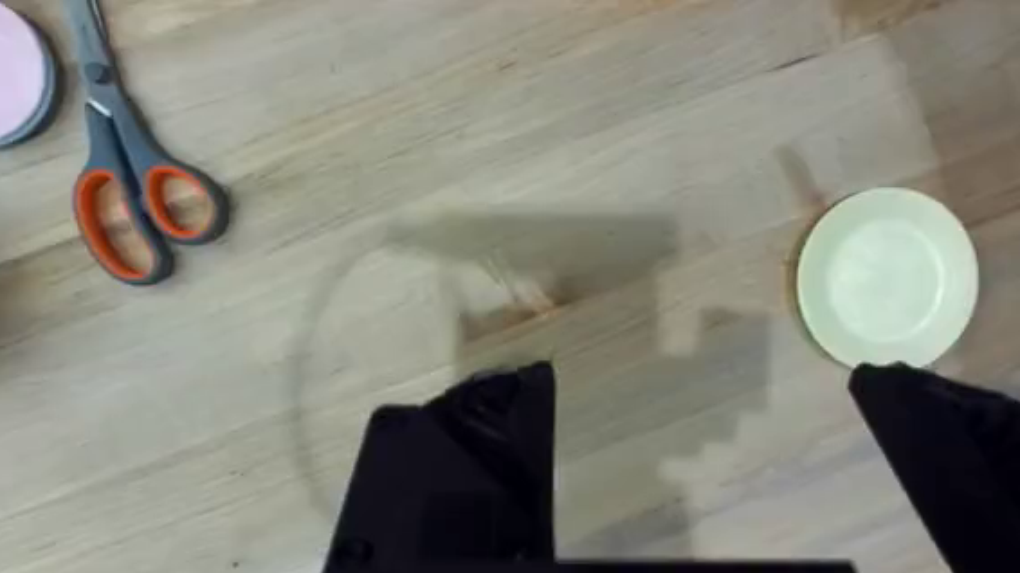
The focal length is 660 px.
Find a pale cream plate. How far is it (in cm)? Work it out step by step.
Location: (887, 267)
Edge pixels: (797, 277), (977, 277)
Size in pixels = 977 - 797 = 180 px
True size: about 11.4 cm
Depth = focal length * true size / size in pixels = 660 * 11.4 / 180 = 41.8 cm
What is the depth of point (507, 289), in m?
0.398
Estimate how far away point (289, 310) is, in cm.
39.1
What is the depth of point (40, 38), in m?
0.367
